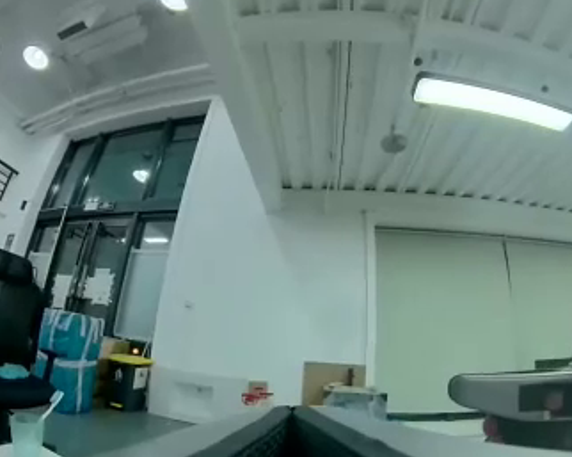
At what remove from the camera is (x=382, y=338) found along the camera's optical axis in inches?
98.14

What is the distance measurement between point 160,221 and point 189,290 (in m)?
1.412

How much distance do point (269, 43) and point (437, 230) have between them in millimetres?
2601

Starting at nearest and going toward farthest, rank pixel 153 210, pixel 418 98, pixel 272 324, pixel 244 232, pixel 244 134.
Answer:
pixel 418 98, pixel 244 134, pixel 272 324, pixel 244 232, pixel 153 210

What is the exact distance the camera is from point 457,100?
1.401 meters

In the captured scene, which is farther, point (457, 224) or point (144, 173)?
point (144, 173)

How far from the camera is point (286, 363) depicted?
2.371 metres

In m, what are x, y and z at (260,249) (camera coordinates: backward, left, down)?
(-2.924, 0.283, 0.230)

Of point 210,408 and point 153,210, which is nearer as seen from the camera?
point 210,408

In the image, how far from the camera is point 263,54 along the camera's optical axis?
1.666 meters

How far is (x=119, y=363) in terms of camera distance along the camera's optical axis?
2150 mm

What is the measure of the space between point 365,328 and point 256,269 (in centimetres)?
127.9

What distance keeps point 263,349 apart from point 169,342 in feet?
3.424

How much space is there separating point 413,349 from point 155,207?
3.748 meters

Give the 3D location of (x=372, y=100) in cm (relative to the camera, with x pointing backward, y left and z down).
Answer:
(-190.5, -63.1, -96.5)

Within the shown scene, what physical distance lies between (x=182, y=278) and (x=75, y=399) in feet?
5.348

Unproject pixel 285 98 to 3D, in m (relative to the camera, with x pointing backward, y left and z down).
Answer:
(-2.008, 0.006, -0.999)

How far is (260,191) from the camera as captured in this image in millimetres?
2798

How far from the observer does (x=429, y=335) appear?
8.069 feet

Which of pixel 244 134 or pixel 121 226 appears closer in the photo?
pixel 244 134

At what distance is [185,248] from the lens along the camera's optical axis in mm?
3036

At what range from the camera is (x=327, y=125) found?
7.277ft

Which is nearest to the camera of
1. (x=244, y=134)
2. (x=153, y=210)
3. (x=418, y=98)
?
(x=418, y=98)
